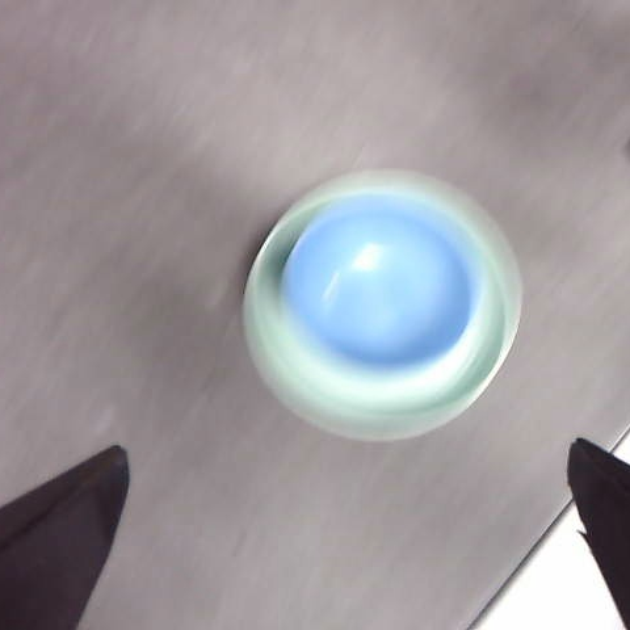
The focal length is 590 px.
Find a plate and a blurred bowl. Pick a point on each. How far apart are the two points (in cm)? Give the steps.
Plate: at (302, 382), depth ≈ 45.1 cm
Blurred bowl: at (377, 286), depth ≈ 47.3 cm
Gap across the image ≈ 9.4 cm
Depth gap = 47.3 - 45.1 = 2.2 cm
Distance = sqrt(gap across the image^2 + depth gap^2) = sqrt(9.4^2 + 2.2^2) = 9.7 cm
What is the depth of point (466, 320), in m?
0.420
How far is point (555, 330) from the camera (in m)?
0.471
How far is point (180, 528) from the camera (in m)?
0.432
